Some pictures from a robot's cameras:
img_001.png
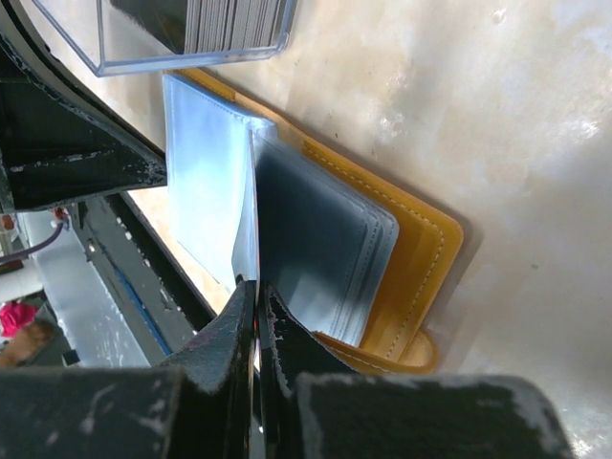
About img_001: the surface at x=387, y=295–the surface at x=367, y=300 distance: 0.6 cm
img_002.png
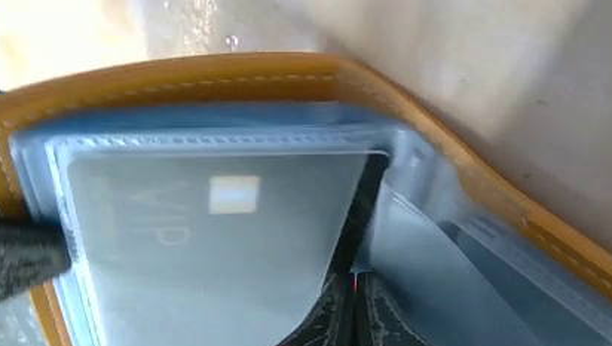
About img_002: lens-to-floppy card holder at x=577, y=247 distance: 10.0 cm
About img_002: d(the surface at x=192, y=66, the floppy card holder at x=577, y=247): 6.9 cm
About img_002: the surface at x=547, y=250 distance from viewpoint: 10.4 cm
